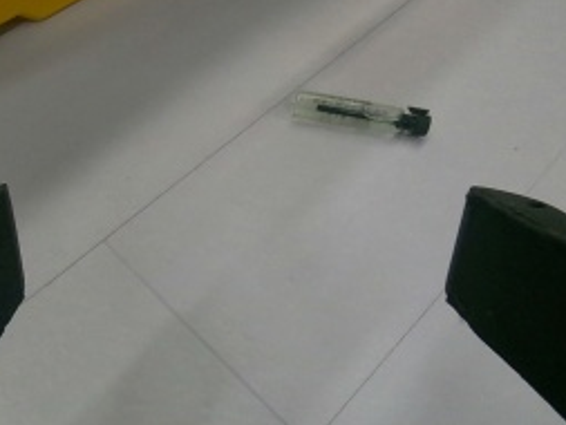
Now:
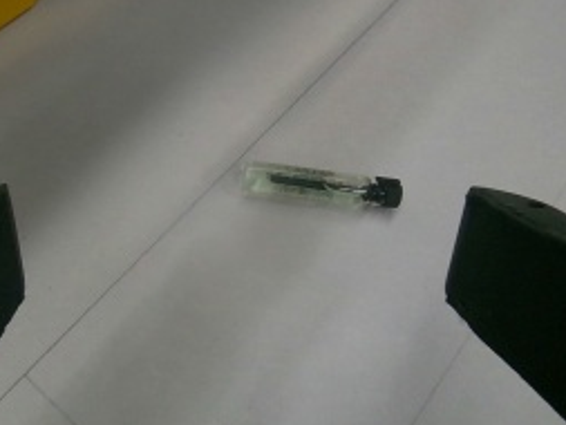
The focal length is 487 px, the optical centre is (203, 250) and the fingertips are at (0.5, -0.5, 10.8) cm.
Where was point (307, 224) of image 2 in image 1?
[346, 148]
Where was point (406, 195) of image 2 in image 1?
[433, 126]
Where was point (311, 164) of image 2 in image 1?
[353, 95]
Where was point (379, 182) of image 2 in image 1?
[411, 112]
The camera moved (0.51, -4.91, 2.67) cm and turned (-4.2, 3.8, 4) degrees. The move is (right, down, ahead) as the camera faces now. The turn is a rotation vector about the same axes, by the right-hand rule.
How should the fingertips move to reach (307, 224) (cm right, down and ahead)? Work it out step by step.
Same point in image 1: (346, 148)
Lens distortion: small
With the camera's turn undone = (346, 148) rotated by (4.2, -3.8, -4) degrees = (305, 103)
Parallax in y = 103 − 224 = -121 px
Pixels from centre = 103 − 250 = -147 px
Depth = (focal length × move down − pixels from centre × move ahead) ÷ parallax = (487 × (-4.91) − (-147) × 2.67) ÷ (-121) = (-2391.17 − (-392.49)) ÷ (-121) = -1998.68 ÷ (-121) = 16.5 cm
Right of the camera = (x − centre x) × depth ÷ focal length = (307 − 203) × 16.5 ÷ 487 = 3.5 cm
Down from the camera = (y − centre y) × depth ÷ focal length = (224 − 250) × 16.5 ÷ 487 = -0.9 cm
From the fingertips = (right, down, depth) − fingertips = (3.5, -0.9, 16.5) − (0.5, -0.5, 10.8) = (3.0, -0.4, 5.7) cm
Would the fingertips close on that exact spot? no
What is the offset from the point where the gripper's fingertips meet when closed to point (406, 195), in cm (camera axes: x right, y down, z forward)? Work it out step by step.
Same point in image 1: (433, 126)
Lens distortion: small
With the camera's turn undone = (433, 126) rotated by (4.2, -3.8, -4) degrees = (389, 77)
Parallax in y = 77 − 195 = -118 px
Pixels from centre = 77 − 250 = -173 px
Depth = (focal length × move down − pixels from centre × move ahead) ÷ parallax = (487 × (-4.91) − (-173) × 2.67) ÷ (-118) = (-2391.17 − (-461.91)) ÷ (-118) = -1929.26 ÷ (-118) = 16.3 cm
Right of the camera = (x − centre x) × depth ÷ focal length = (406 − 203) × 16.3 ÷ 487 = 6.8 cm
Down from the camera = (y − centre y) × depth ÷ focal length = (195 − 250) × 16.3 ÷ 487 = -1.8 cm
From the fingertips = (right, down, depth) − fingertips = (6.8, -1.8, 16.3) − (0.5, -0.5, 10.8) = (6.3, -1.3, 5.5) cm
Would the fingertips close on that exact spot? no
